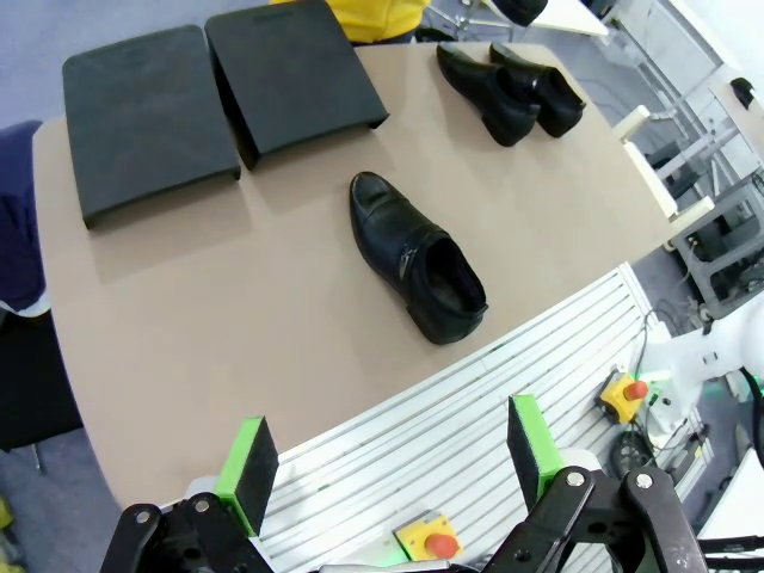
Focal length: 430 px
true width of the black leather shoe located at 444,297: 102 mm
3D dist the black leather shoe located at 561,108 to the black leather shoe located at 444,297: 525 mm
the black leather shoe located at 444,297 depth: 559 mm
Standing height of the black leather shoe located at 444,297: 95 mm
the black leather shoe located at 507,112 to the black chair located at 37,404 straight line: 1179 mm
